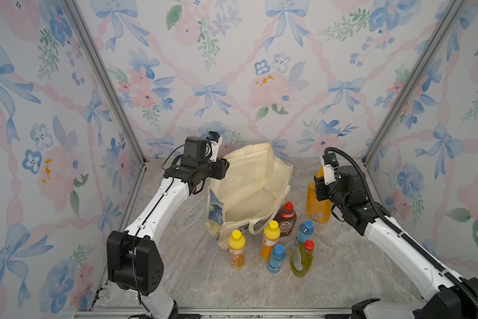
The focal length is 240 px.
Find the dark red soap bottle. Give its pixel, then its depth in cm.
(286, 220), 87.2 cm
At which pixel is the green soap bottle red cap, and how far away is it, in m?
(301, 259), 0.782 m
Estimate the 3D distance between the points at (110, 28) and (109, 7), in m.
0.06
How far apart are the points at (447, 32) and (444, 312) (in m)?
0.88
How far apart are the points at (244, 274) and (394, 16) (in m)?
1.02
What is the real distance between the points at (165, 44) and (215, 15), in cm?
20.5
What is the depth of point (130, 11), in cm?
77.0
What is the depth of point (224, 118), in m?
1.08
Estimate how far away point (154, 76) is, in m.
0.94
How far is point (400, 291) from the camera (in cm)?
83.5
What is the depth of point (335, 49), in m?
0.86
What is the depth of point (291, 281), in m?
0.85
